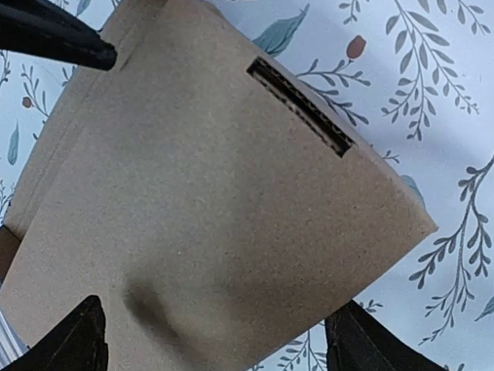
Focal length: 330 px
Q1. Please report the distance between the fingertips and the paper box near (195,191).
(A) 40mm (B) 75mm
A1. A

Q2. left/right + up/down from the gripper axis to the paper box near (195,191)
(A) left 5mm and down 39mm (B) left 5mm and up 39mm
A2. B

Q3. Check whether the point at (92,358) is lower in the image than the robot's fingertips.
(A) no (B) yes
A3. B

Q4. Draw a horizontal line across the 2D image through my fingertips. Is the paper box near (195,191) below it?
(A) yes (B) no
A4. B

